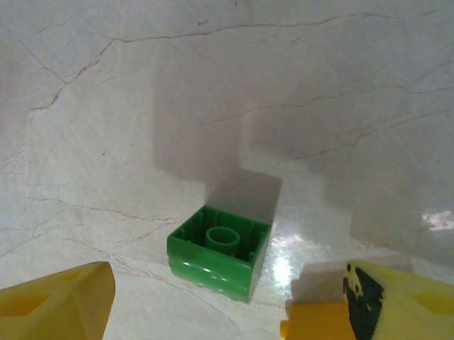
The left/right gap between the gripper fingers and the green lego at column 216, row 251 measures 4 mm to the left.
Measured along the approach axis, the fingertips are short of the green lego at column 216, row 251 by 11 mm.
